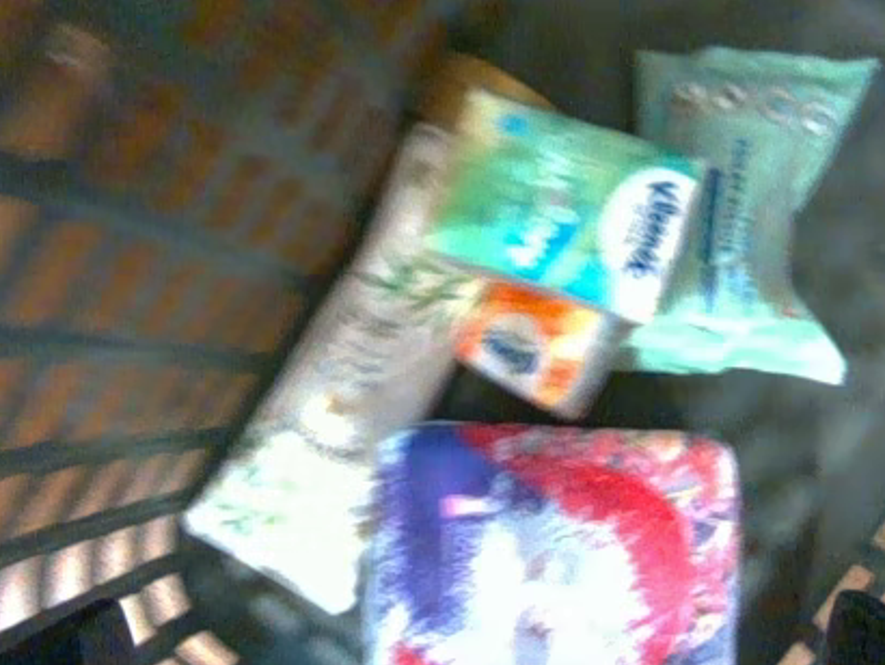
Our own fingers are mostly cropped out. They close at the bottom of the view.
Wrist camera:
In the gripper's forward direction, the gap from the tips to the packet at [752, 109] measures 184 millimeters.
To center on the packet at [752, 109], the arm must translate right.
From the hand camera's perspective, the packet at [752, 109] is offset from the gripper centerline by 53 millimeters up.
